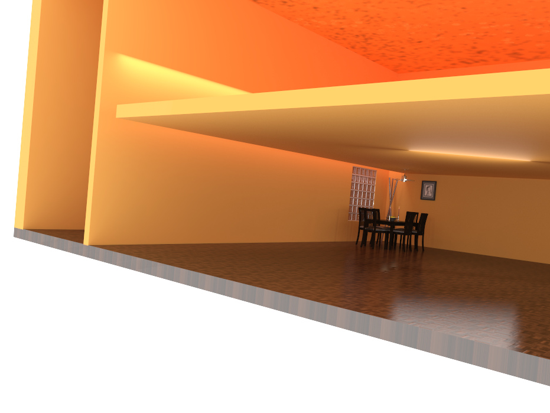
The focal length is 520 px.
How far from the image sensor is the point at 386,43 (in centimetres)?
1069

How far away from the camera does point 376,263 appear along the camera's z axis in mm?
7917

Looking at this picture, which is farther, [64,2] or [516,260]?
[516,260]

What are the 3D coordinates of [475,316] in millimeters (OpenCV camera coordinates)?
(1737, 955, 4526)

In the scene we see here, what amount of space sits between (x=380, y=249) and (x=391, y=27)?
4.29 m

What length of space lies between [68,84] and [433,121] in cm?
642

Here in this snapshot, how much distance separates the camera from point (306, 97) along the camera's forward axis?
4749mm

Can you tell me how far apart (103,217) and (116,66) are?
209 centimetres

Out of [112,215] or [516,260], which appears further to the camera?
[516,260]

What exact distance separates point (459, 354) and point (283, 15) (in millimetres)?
7506

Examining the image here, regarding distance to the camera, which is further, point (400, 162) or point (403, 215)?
point (403, 215)

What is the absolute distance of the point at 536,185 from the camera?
10.8 meters

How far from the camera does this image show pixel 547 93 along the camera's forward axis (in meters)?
3.43

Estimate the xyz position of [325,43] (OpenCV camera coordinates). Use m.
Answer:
(1.03, -3.34, 10.70)

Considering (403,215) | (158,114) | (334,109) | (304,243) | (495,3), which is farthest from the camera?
(403,215)

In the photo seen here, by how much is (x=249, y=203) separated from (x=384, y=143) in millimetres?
3163

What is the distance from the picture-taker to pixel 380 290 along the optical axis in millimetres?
5451

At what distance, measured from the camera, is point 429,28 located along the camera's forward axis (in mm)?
9556

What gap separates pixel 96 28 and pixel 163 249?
14.2 feet

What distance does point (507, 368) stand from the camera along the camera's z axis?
139 inches

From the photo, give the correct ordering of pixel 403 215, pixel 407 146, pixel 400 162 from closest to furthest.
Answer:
pixel 407 146
pixel 400 162
pixel 403 215

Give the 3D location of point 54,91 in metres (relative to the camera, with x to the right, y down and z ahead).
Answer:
(-3.62, -1.90, 8.63)

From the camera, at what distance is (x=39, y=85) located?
844 centimetres
